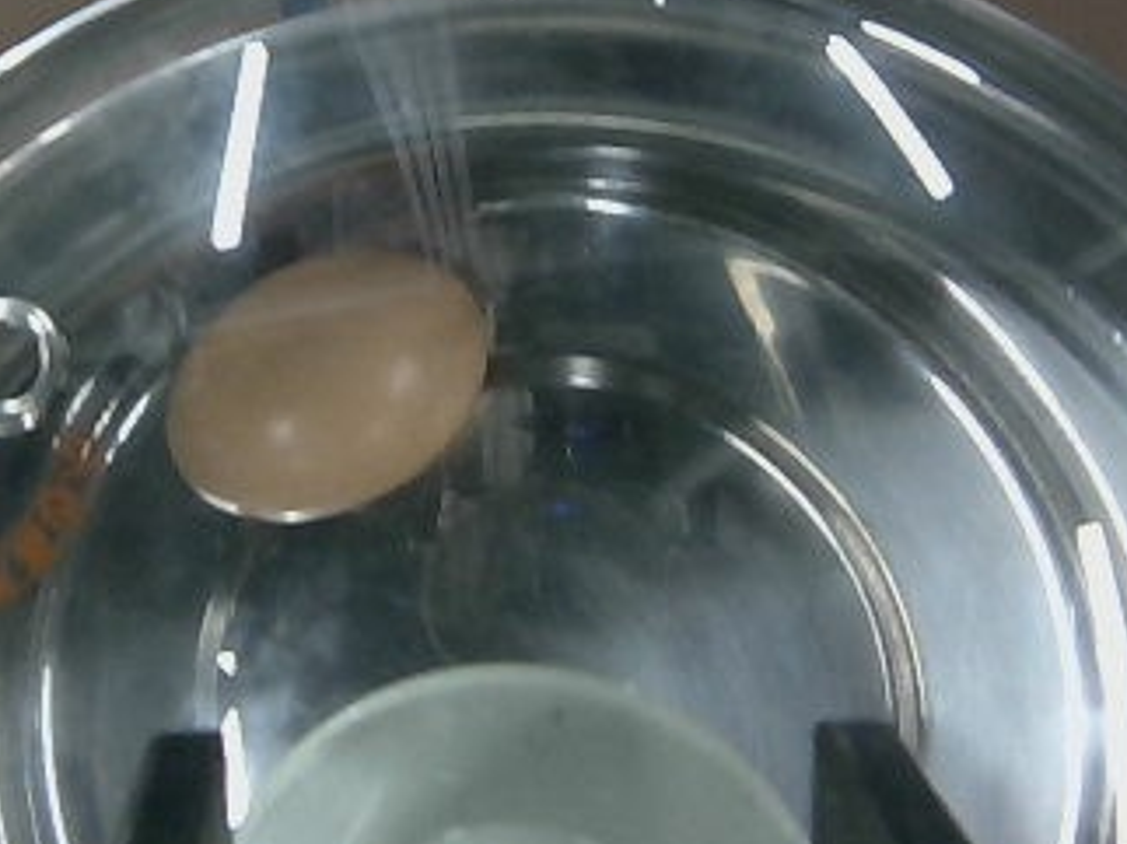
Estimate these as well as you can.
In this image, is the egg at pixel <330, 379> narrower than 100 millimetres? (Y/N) Y
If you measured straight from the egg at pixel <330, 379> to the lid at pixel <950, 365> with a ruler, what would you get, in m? approximately 0.100 metres
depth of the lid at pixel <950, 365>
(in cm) approximately 25.7 centimetres
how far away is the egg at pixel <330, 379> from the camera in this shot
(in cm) approximately 27.3 centimetres
